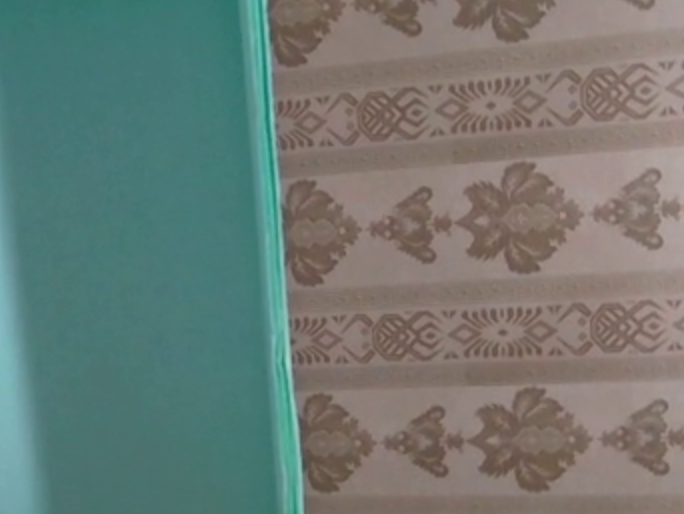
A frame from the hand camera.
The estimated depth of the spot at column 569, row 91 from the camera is 0.484 meters.
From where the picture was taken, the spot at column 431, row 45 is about 0.492 meters away.
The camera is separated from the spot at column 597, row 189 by 0.487 meters.
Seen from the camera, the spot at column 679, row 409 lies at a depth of 0.491 meters.
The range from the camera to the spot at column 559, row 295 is 0.495 meters.
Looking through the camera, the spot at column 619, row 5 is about 0.476 meters away.
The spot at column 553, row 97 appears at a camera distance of 0.485 meters.
